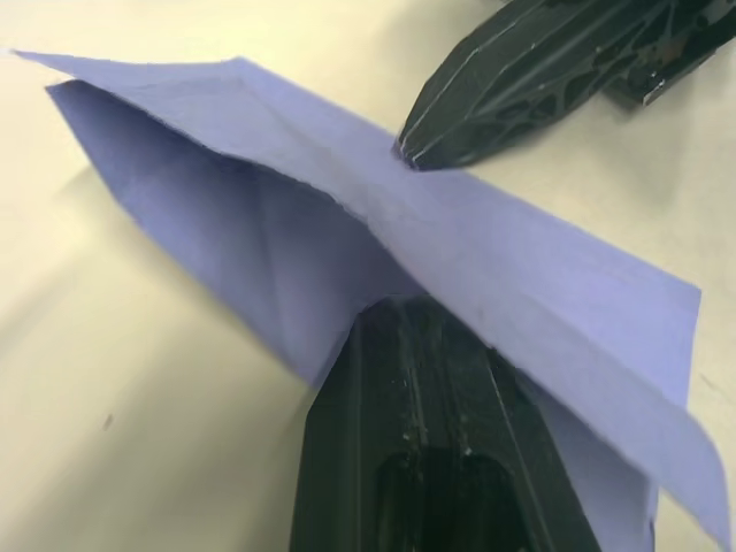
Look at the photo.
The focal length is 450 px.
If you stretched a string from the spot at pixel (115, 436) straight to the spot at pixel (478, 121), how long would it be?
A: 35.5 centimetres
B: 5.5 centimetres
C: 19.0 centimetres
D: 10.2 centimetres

D: 10.2 centimetres

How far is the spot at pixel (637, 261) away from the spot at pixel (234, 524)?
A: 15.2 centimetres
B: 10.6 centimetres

B: 10.6 centimetres

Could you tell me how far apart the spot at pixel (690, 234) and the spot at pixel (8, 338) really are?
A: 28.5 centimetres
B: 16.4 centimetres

B: 16.4 centimetres

